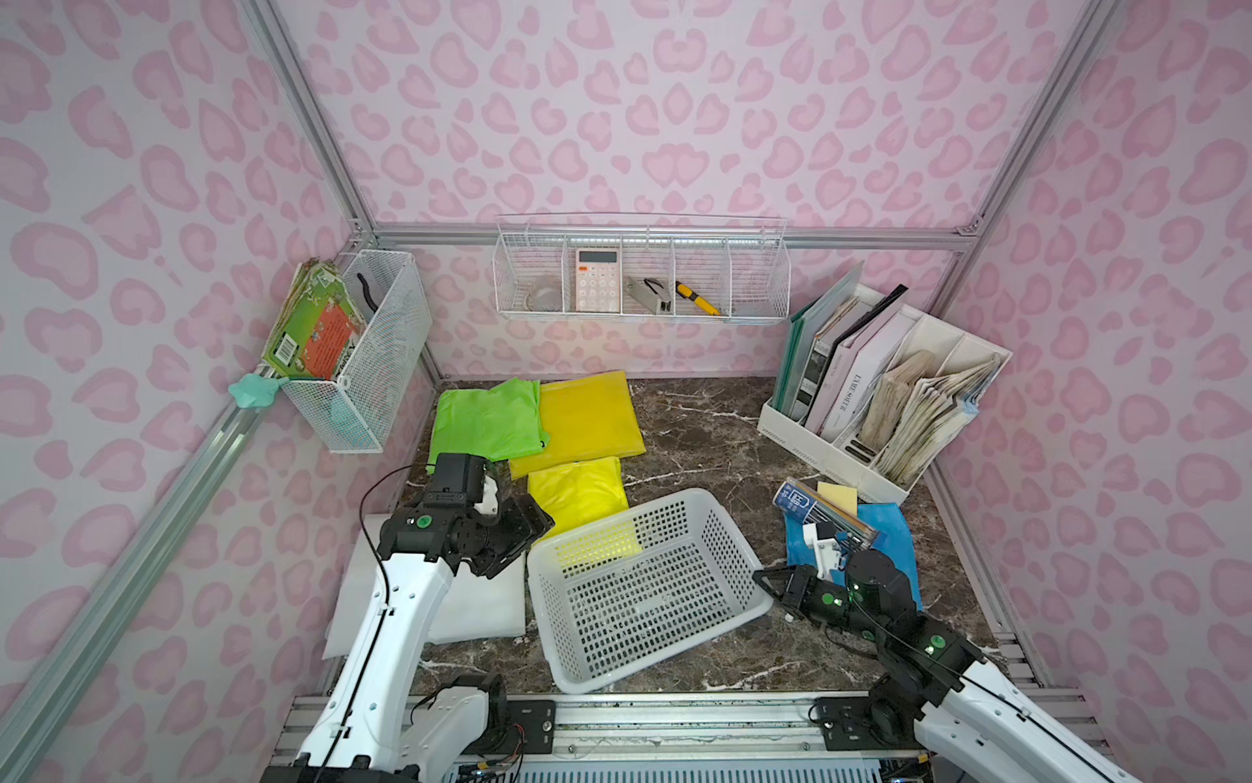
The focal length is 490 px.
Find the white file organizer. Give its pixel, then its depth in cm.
(861, 372), 90.7 cm
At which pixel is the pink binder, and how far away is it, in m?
(861, 362), 0.903 m
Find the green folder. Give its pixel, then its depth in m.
(805, 322), 0.882 m
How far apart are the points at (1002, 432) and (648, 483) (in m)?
0.70
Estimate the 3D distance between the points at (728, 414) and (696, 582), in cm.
42.4
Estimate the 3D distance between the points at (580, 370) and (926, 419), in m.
0.79
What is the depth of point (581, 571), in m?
0.89
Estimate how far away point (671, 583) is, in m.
0.88
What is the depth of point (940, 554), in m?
0.93
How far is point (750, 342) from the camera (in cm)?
119.8
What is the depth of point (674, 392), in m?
1.21
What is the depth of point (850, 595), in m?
0.62
